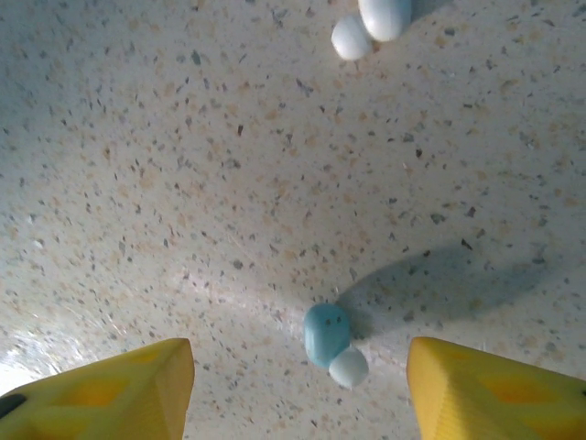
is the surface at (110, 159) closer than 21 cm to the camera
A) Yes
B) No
A
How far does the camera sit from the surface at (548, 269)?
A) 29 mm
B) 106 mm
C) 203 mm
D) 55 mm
B
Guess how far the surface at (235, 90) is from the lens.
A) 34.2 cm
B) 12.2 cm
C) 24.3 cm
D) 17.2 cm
B
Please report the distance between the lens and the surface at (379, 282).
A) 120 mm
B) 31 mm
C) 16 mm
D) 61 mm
A
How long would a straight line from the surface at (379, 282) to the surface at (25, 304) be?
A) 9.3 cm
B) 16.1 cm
B
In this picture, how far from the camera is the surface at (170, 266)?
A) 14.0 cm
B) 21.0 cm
A
